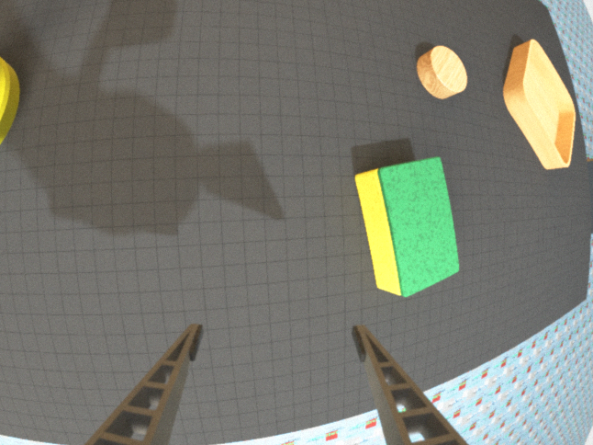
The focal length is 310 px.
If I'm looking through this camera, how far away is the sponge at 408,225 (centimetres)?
22cm.
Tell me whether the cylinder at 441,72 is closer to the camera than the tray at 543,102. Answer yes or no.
Yes.
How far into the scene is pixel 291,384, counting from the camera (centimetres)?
23cm.
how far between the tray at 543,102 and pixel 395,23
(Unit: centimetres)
30cm.
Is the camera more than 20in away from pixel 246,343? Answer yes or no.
No.
